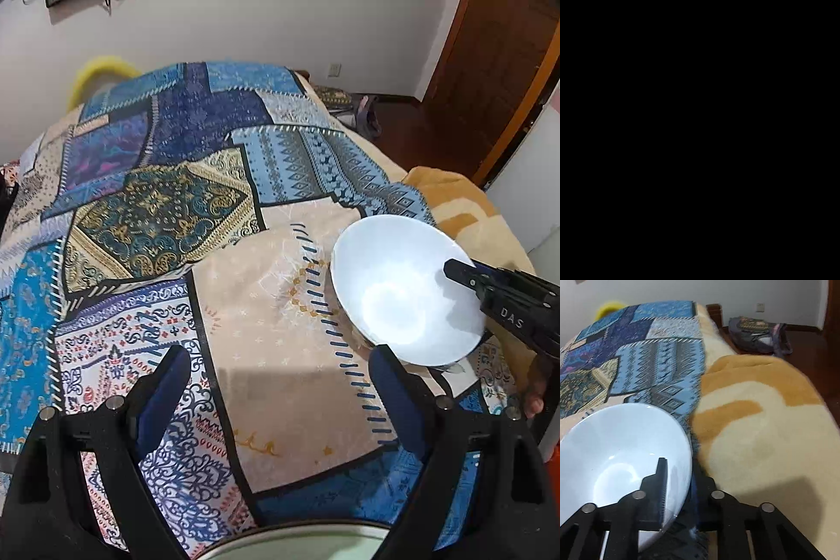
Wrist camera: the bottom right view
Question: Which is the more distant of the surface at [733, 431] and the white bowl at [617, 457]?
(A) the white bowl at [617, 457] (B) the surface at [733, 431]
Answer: A

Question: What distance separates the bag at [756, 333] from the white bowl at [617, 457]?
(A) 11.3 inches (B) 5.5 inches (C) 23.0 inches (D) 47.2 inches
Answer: D

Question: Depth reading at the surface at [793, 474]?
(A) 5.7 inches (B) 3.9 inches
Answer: B

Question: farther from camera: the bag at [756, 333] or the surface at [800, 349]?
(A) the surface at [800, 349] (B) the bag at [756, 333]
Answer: A

